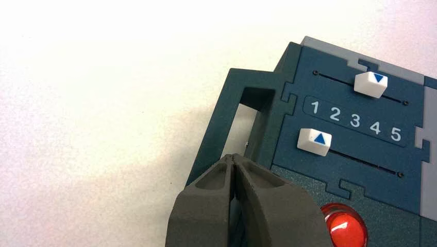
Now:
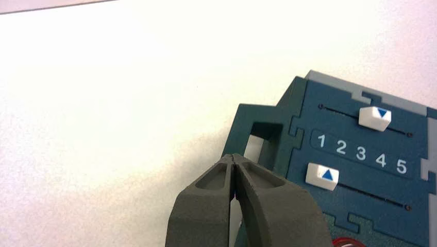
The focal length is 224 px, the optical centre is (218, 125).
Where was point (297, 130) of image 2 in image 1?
[290, 96]
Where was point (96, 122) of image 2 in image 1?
[83, 95]
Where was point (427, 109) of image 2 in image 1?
[425, 78]
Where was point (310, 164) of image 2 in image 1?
[302, 129]
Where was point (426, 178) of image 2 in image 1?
[420, 146]
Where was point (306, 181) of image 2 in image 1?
[298, 147]
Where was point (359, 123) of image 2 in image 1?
[355, 89]
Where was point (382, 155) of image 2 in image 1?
[377, 123]
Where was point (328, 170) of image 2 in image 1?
[320, 133]
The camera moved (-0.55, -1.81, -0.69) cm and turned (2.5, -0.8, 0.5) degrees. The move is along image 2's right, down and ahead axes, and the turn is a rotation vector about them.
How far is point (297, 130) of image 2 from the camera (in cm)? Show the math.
Same point in image 1: (290, 96)
Lens distortion: small
With the camera's turn undone = (290, 96) rotated by (-2.5, 0.8, -0.5) degrees = (293, 105)
Parallax in y = 105 - 130 = -25 px
Pixels from centre = 105 - 125 = -20 px
Depth = (focal length × move down - pixels from centre × move ahead) / parallax = (224 × (-1.81) - (-20) × (-0.69)) / (-25) = (-405.44 - 13.8) / (-25) = -419.24 / (-25) = 16.8 cm
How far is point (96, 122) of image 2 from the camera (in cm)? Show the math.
Same point in image 1: (83, 95)
Lens distortion: small
With the camera's turn undone = (83, 95) rotated by (-2.5, 0.8, -0.5) degrees = (88, 106)
Parallax in y = 106 - 122 = -16 px
Pixels from centre = 106 - 125 = -19 px
Depth = (focal length × move down - pixels from centre × move ahead) / parallax = (224 × (-1.81) - (-19) × (-0.69)) / (-16) = (-405.44 - 13.11) / (-16) = -418.55 / (-16) = 26.2 cm
